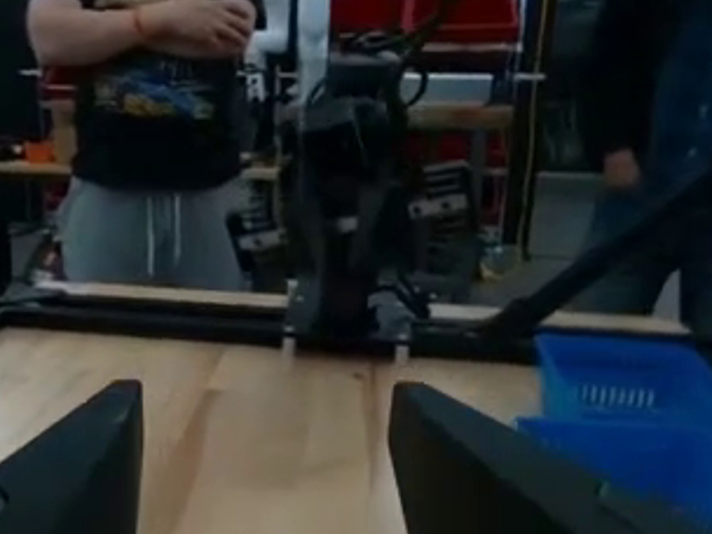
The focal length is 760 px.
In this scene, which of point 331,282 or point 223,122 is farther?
point 223,122

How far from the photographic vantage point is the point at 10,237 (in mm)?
3005

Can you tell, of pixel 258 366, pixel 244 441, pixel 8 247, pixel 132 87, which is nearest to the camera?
pixel 244 441

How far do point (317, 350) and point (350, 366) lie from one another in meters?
0.050

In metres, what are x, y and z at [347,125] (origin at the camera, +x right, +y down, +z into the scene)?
(-0.008, -0.102, 0.560)

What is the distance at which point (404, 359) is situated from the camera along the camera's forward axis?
74.0 cm

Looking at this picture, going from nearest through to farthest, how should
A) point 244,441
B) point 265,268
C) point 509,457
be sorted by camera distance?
1. point 509,457
2. point 244,441
3. point 265,268

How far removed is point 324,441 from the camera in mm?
568

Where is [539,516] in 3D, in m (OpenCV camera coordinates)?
(0.016, 0.023, 0.073)

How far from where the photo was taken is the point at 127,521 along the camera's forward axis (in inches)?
3.45

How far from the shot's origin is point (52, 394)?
604mm

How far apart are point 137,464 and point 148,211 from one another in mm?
1491

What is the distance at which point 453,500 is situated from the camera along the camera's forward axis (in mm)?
89

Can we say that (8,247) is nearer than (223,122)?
No

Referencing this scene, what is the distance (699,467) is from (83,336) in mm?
549

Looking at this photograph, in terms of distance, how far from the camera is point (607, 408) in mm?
658

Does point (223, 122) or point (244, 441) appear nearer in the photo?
point (244, 441)

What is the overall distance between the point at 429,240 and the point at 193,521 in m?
0.269

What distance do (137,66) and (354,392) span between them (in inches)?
38.50

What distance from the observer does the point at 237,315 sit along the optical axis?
80.8cm

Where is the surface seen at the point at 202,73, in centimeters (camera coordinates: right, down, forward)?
(-29.2, -36.6, 141.9)

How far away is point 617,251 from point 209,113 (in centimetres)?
92.0

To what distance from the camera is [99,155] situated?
148.5cm
